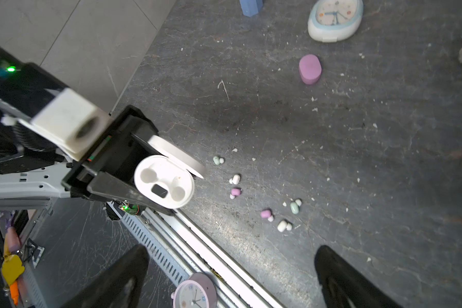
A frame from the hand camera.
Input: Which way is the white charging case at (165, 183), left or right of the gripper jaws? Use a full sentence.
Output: In this image, the white charging case at (165, 183) sits on the gripper's left.
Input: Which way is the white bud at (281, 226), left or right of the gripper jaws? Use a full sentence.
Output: In this image, the white bud at (281, 226) sits on the gripper's right.
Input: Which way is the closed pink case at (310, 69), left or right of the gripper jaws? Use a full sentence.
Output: In this image, the closed pink case at (310, 69) sits on the gripper's right.
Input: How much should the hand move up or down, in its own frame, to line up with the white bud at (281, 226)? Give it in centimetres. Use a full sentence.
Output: The gripper's vertical error to the white bud at (281, 226), expressed in its own frame, is 18.4cm down.
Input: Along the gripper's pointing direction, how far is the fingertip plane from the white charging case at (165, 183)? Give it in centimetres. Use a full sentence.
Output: Projected onto the approach axis, the distance from the fingertips to the white charging case at (165, 183) comes to 8.0cm.
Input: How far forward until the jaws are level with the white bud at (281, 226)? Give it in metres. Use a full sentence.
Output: The along-axis distance from the fingertips to the white bud at (281, 226) works out to 0.182m.
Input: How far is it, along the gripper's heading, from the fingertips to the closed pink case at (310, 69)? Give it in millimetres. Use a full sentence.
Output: Looking down the gripper's axis, the fingertips are behind the closed pink case at (310, 69) by 350mm.
